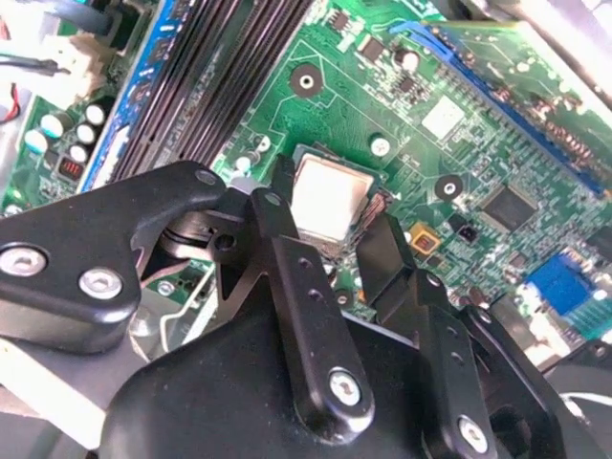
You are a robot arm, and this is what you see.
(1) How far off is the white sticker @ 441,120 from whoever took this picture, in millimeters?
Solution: around 148 mm
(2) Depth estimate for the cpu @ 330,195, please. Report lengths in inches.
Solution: around 6.1 in
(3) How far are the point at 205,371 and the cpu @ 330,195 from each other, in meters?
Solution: around 0.105 m
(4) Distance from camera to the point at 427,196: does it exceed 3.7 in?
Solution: yes
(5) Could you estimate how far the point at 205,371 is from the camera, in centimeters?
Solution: around 6.1 cm
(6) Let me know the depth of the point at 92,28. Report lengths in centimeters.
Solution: around 10.6 cm
